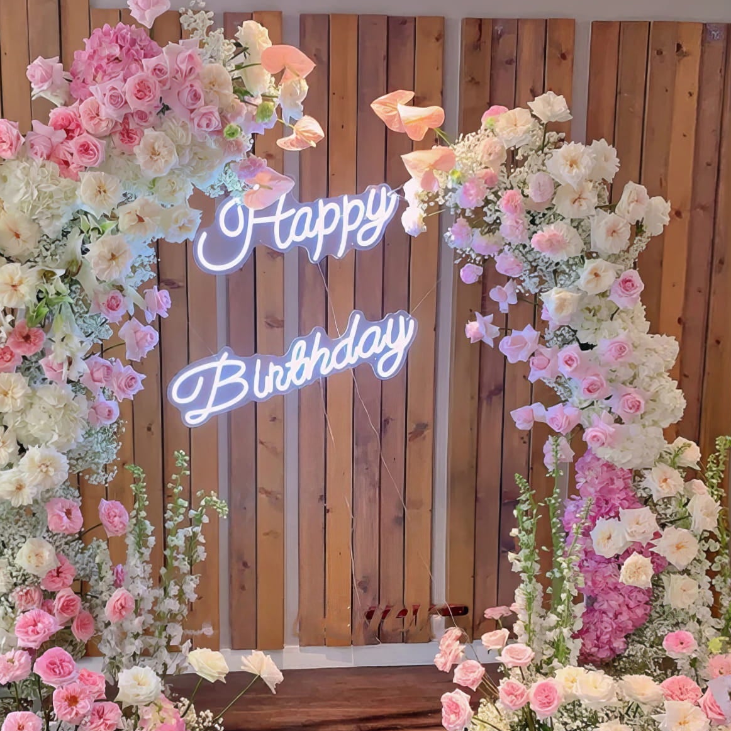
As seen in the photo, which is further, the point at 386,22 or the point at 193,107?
the point at 386,22

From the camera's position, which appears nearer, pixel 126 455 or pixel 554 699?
pixel 554 699

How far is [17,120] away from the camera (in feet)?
13.0

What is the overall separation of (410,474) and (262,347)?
888 millimetres

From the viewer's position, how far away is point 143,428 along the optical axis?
4.18m

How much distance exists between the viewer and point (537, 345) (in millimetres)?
3806

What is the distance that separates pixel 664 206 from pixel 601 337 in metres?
0.51

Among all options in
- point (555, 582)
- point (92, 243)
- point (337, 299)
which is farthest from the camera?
point (337, 299)

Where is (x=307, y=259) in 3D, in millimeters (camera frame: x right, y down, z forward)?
(-258, -456, 4335)

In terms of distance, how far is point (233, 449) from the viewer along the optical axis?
14.1 ft

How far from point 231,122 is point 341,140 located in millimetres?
1349

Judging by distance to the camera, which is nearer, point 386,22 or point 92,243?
point 92,243

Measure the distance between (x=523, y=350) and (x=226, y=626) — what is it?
6.04 feet

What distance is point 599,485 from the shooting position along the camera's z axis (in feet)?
12.0

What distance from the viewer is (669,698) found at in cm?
322

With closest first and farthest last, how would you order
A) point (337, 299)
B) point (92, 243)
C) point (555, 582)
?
1. point (92, 243)
2. point (555, 582)
3. point (337, 299)

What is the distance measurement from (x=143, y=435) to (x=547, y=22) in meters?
2.47

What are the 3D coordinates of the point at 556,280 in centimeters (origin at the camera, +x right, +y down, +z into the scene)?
(69, -30, 371)

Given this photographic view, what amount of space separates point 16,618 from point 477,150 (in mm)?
2213

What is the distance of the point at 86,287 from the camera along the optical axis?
2916mm

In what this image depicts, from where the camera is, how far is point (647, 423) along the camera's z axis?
141 inches

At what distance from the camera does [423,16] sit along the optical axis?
4361mm

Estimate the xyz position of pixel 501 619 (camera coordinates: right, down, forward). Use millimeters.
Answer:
(634, 1194, 4625)
